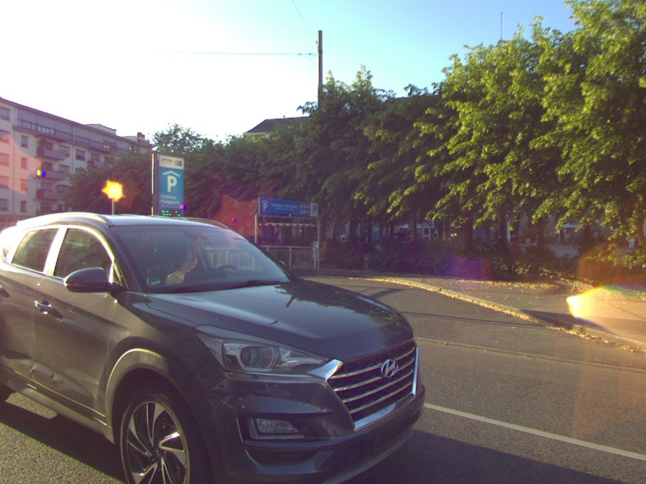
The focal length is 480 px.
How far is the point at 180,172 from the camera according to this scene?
50.7 ft

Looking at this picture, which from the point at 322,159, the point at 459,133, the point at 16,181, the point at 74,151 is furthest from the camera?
the point at 74,151

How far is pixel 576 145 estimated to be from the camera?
1314cm

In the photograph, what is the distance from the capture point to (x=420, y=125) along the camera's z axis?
57.1 feet

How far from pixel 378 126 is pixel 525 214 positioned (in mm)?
6448

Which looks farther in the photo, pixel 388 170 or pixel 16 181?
pixel 16 181

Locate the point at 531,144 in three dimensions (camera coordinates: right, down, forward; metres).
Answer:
(6.01, -2.76, 14.44)

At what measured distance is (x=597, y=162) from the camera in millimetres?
12214

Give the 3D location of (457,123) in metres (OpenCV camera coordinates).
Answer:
(4.39, -3.79, 16.15)

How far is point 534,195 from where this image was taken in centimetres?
1495

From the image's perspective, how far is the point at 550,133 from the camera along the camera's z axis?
596 inches

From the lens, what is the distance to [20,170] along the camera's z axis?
5987 centimetres

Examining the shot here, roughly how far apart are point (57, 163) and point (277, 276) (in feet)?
241

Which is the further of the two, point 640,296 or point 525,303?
point 640,296

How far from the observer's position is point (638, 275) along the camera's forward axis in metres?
12.7

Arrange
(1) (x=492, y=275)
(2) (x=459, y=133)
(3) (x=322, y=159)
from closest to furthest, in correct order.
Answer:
(1) (x=492, y=275), (2) (x=459, y=133), (3) (x=322, y=159)

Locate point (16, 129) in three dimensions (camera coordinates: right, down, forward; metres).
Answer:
(-39.33, -14.04, 58.56)

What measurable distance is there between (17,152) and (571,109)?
65.8m

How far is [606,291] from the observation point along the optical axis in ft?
42.5

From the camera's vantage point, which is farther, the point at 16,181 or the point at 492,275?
the point at 16,181

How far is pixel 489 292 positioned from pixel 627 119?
508 centimetres

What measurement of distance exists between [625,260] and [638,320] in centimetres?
456

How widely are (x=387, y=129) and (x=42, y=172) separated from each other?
193 feet
